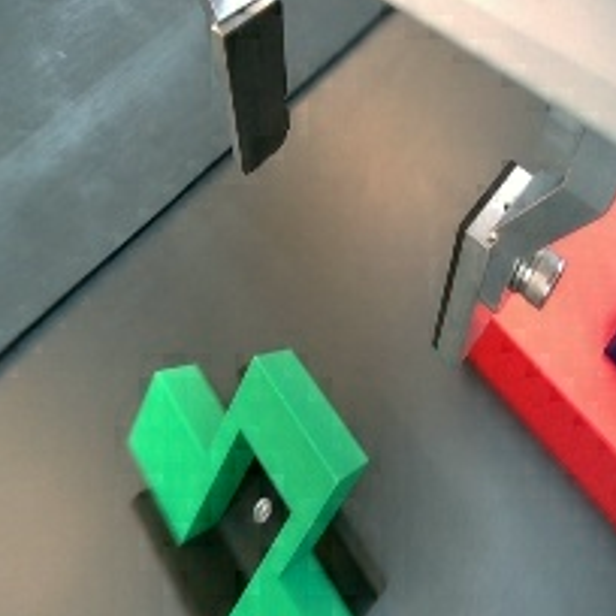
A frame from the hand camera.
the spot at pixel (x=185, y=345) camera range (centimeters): 34.0
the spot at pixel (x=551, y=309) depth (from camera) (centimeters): 26.5
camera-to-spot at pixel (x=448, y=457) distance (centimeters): 29.4
